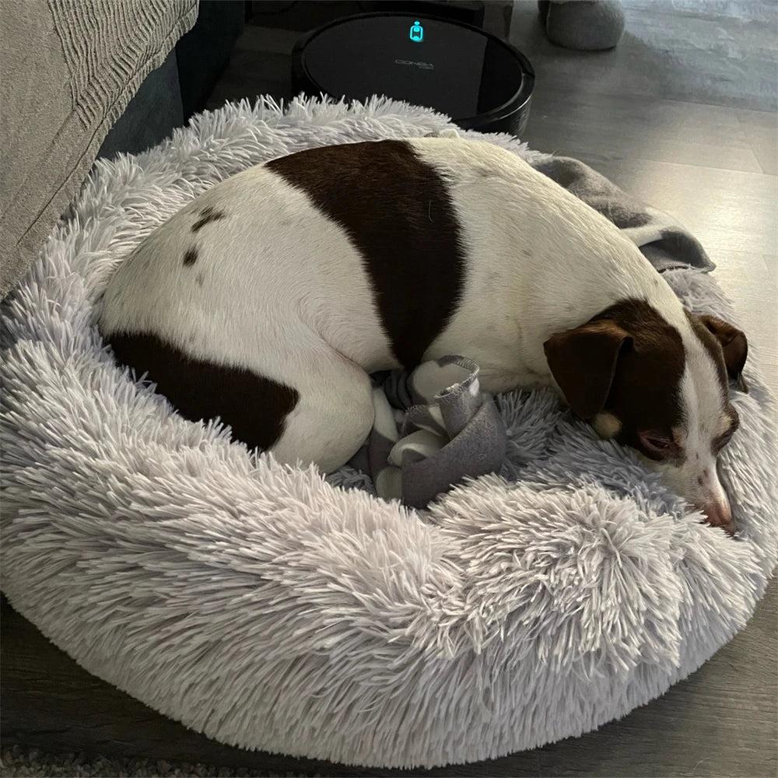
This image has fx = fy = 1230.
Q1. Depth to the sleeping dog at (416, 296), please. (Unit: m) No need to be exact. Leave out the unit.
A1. 1.1

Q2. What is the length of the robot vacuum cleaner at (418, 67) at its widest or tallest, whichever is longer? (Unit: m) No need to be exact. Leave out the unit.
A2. 0.3

